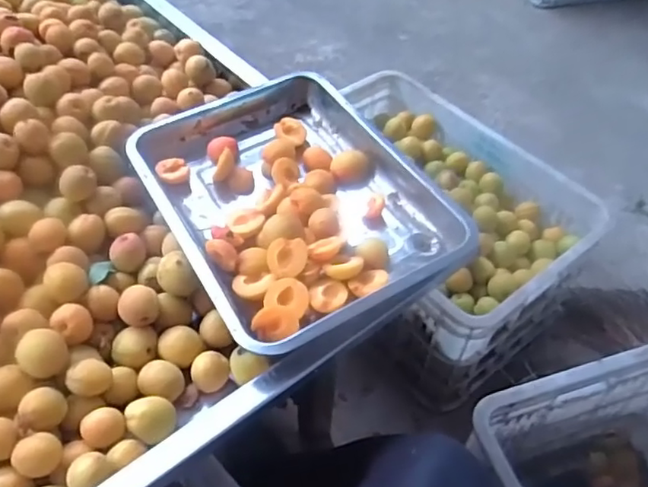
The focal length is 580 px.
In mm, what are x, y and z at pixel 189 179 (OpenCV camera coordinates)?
(-159, -76, 686)

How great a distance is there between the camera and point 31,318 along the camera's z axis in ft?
1.727

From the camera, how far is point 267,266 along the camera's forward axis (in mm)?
563

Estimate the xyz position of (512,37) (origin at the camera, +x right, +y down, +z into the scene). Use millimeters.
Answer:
(580, -634, 1788)

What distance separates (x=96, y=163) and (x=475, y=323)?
1.720 ft

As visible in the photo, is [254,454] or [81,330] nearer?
[81,330]

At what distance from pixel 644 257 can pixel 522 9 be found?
101.4cm

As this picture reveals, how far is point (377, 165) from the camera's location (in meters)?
0.663

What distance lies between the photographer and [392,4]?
1.860 m

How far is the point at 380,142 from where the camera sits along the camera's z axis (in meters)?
0.653

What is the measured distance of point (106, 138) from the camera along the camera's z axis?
67.1 cm

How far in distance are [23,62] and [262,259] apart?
411mm

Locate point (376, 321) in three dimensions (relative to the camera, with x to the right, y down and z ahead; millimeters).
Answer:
(49, 73, 546)

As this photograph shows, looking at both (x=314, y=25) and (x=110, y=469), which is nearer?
(x=110, y=469)

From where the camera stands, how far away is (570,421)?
830 millimetres

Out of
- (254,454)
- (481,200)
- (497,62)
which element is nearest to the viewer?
(254,454)

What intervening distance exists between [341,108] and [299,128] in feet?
0.194

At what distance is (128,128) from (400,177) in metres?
0.331

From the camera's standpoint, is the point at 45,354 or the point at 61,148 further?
the point at 61,148

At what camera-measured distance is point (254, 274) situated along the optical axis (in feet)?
1.871

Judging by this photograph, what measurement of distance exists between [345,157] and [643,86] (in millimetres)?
1342

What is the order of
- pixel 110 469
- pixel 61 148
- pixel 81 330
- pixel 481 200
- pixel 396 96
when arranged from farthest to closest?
pixel 396 96 > pixel 481 200 > pixel 61 148 > pixel 81 330 > pixel 110 469

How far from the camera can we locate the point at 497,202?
3.230 ft
